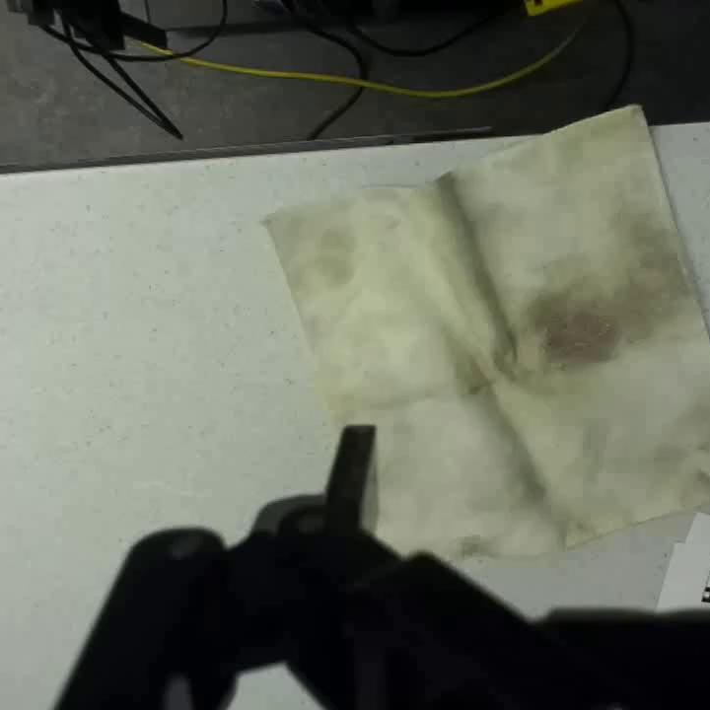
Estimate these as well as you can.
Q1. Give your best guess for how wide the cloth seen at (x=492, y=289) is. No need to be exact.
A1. About 27 cm

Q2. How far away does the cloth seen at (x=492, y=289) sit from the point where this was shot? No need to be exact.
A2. About 50 cm

